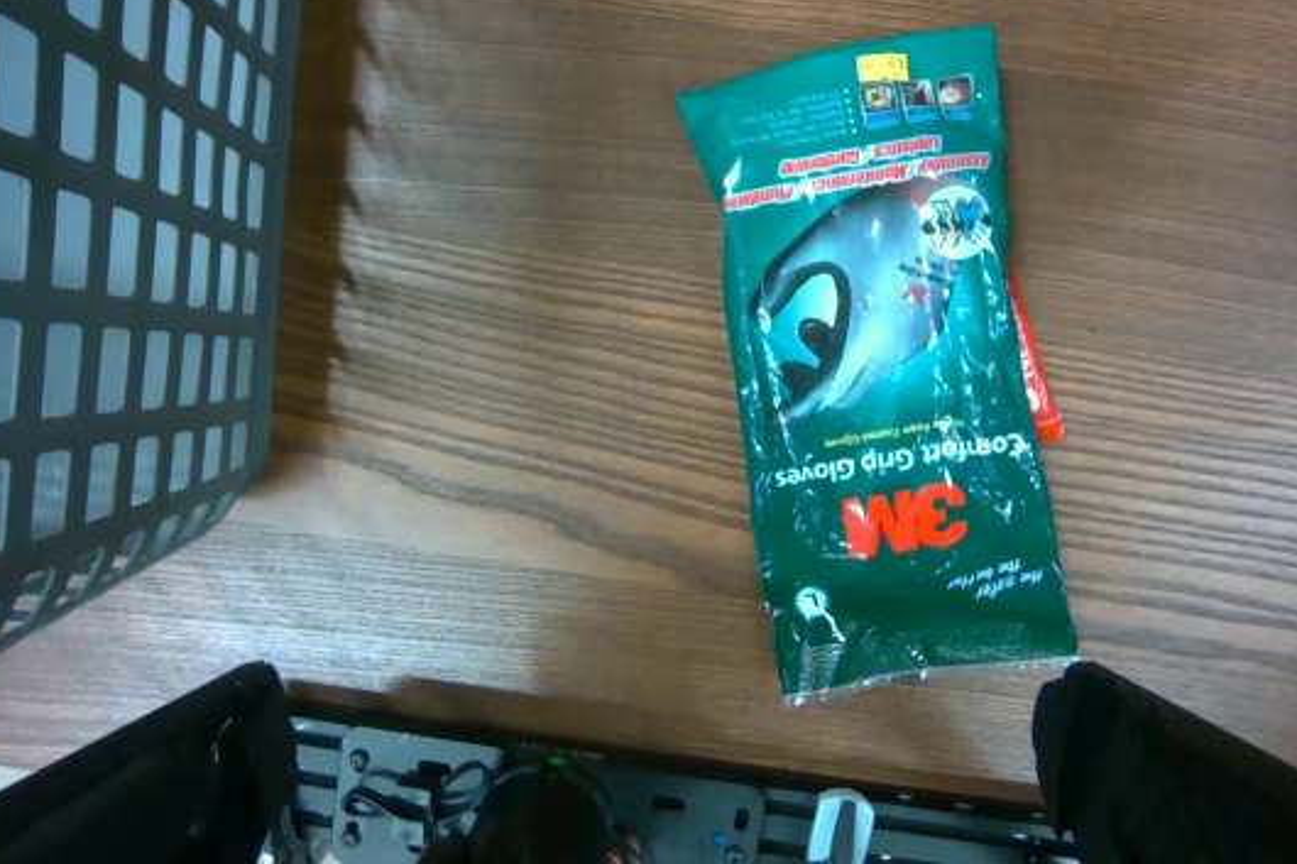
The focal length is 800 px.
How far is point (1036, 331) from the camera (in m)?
0.379
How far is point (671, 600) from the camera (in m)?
0.389
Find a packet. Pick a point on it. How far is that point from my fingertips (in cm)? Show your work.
Where the fingertips would meet: pixel (670, 705), depth ≈ 9.5 cm
Packet: pixel (847, 140), depth ≈ 34.0 cm
Ahead = object depth − fingertip depth = 34.0 − 9.5 = 24.5 cm
Right of the fingertips ≈ 7.4 cm
Down from the fingertips ≈ -15.5 cm
Total distance = √(ahead² + right² + down²) = √(24.5² + 7.4² + (-15.5)²) = 29.9 cm
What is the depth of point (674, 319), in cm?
38.1
